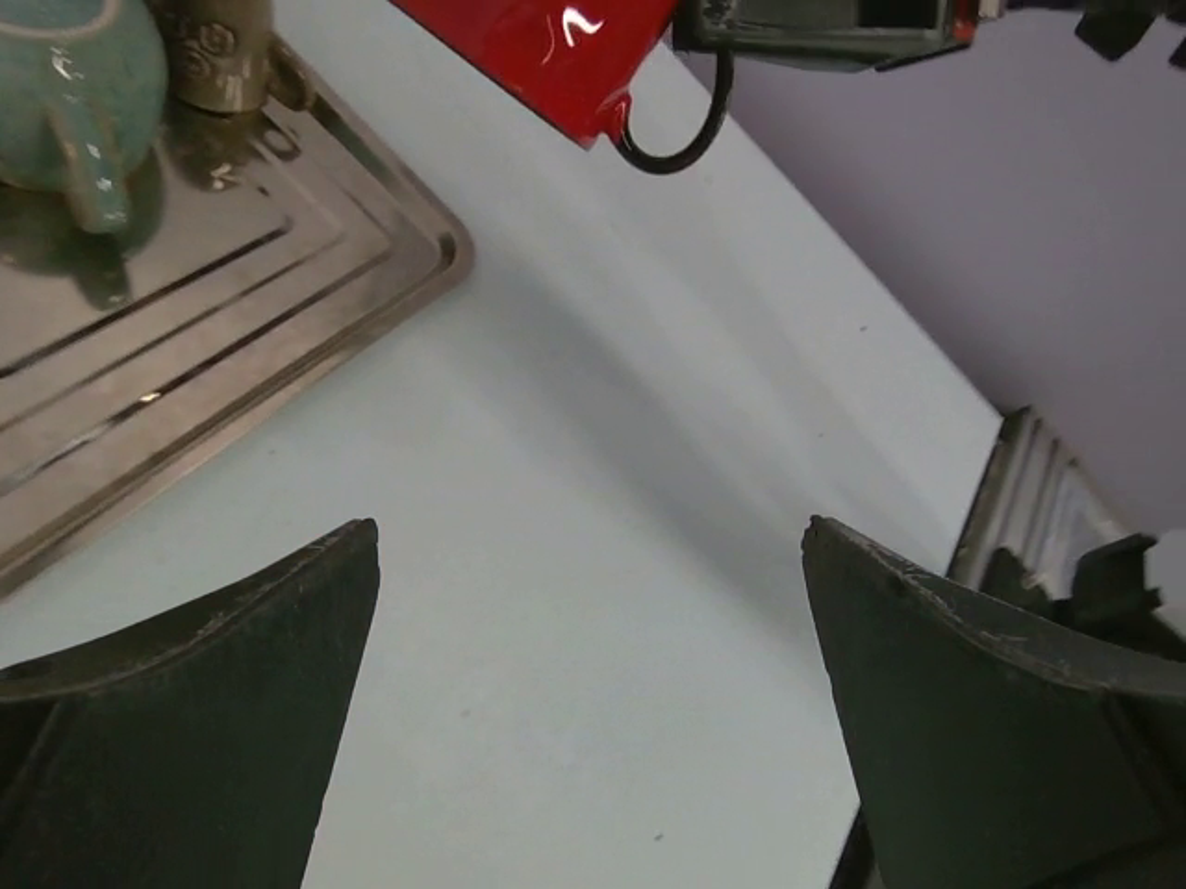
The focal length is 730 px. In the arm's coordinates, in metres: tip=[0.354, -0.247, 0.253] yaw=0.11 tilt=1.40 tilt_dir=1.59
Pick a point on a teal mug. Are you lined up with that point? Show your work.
Teal mug: pixel (84, 73)
Going straight down, the gripper lands at: (352, 704)
Offset right in the image ~ -0.169 m
Offset up in the image ~ 0.240 m
Image right, in the arm's axes = (cos(yaw), sin(yaw)) = (cos(0.11), sin(0.11)) = (0.994, 0.110)
Image up, in the arm's axes = (-sin(yaw), cos(yaw)) = (-0.110, 0.994)
Move = offset right * image right + offset up * image up = -0.169 * (0.994, 0.110) + 0.240 * (-0.110, 0.994) = (-0.194, 0.220) m
Target = tip + move = (0.354, -0.247) + (-0.194, 0.220) = (0.160, -0.027) m
Length of the move = sqrt((-0.194)**2 + 0.220**2) = 0.293 m
Lined up (within 0.02 m)? 0.293 >= 0.02, so no
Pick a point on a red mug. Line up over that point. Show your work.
Red mug: pixel (566, 56)
Going straight down, the gripper lands at: (352, 704)
Offset right in the image ~ -0.008 m (measured in the arm's xy plane; from this camera angle, the point appears right of the landing spot)
Offset up in the image ~ 0.157 m
Image right, in the arm's axes = (cos(yaw), sin(yaw)) = (cos(0.11), sin(0.11)) = (0.994, 0.110)
Image up, in the arm's axes = (-sin(yaw), cos(yaw)) = (-0.110, 0.994)
Move = offset right * image right + offset up * image up = -0.008 * (0.994, 0.110) + 0.157 * (-0.110, 0.994) = (-0.025, 0.155) m
Target = tip + move = (0.354, -0.247) + (-0.025, 0.155) = (0.329, -0.092) m
Length of the move = sqrt((-0.025)**2 + 0.155**2) = 0.157 m
Lined up before the move (within 0.02 m)? 0.157 >= 0.02, so no
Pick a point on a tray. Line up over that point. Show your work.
Tray: pixel (282, 241)
Going straight down, the gripper lands at: (352, 704)
Offset right in the image ~ -0.079 m
Offset up in the image ~ 0.247 m
Image right, in the arm's axes = (cos(yaw), sin(yaw)) = (cos(0.11), sin(0.11)) = (0.994, 0.110)
Image up, in the arm's axes = (-sin(yaw), cos(yaw)) = (-0.110, 0.994)
Move = offset right * image right + offset up * image up = -0.079 * (0.994, 0.110) + 0.247 * (-0.110, 0.994) = (-0.106, 0.237) m
Target = tip + move = (0.354, -0.247) + (-0.106, 0.237) = (0.248, -0.010) m
Length of the move = sqrt((-0.106)**2 + 0.237**2) = 0.260 m
Lined up before the move (within 0.02 m)? 0.260 >= 0.02, so no
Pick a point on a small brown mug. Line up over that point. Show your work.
Small brown mug: pixel (228, 63)
Going straight down, the gripper lands at: (352, 704)
Offset right in the image ~ -0.129 m
Offset up in the image ~ 0.329 m
Image right, in the arm's axes = (cos(yaw), sin(yaw)) = (cos(0.11), sin(0.11)) = (0.994, 0.110)
Image up, in the arm's axes = (-sin(yaw), cos(yaw)) = (-0.110, 0.994)
Move = offset right * image right + offset up * image up = -0.129 * (0.994, 0.110) + 0.329 * (-0.110, 0.994) = (-0.164, 0.313) m
Target = tip + move = (0.354, -0.247) + (-0.164, 0.313) = (0.190, 0.066) m
Length of the move = sqrt((-0.164)**2 + 0.313**2) = 0.353 m
Lined up before the move (within 0.02 m)? 0.353 >= 0.02, so no
